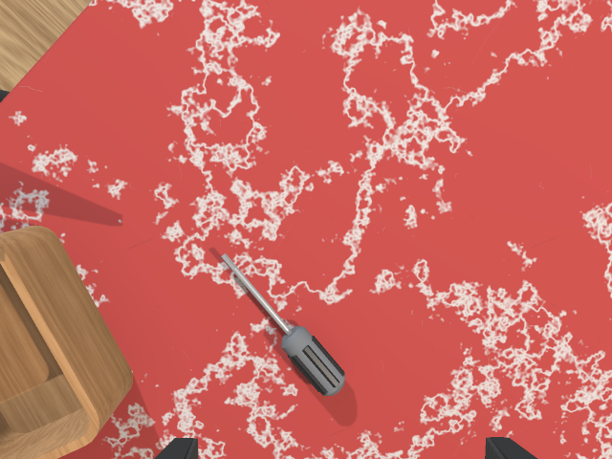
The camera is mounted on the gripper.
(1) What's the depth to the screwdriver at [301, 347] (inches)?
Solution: roughly 10.9 inches
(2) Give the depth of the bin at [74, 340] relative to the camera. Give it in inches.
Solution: roughly 10.0 inches
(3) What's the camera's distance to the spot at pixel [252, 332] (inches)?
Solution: roughly 11.6 inches
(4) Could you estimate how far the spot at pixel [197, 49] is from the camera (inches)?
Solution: roughly 10.6 inches
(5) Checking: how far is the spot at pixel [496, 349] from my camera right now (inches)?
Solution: roughly 11.7 inches
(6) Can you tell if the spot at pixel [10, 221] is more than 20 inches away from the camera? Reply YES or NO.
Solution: NO
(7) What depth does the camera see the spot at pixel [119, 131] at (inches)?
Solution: roughly 10.8 inches
